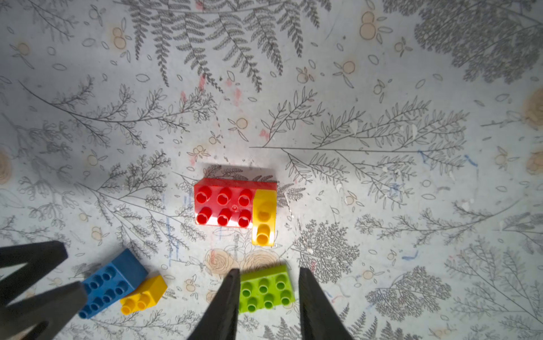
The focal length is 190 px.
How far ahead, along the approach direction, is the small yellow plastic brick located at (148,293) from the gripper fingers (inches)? 1.7 inches.
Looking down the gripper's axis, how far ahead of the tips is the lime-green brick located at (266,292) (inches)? 1.7 inches in the pointing direction.
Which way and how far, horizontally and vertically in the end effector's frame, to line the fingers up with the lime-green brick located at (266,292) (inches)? The in-plane displacement from the gripper axis to the lime-green brick located at (266,292) amounts to 0.1 inches left and 3.1 inches down.
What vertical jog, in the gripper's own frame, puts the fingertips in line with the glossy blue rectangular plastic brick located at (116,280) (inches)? For the arm to point straight at the glossy blue rectangular plastic brick located at (116,280), its up/down shift in the gripper frame is 2.8 inches down.
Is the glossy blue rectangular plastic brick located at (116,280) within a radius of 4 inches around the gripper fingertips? nope
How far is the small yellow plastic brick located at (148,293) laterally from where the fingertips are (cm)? 11.0 centimeters left to line up with the small yellow plastic brick located at (148,293).
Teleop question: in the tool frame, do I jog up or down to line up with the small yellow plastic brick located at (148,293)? For pointing at the small yellow plastic brick located at (148,293), the required vertical shift in the gripper's frame is down.
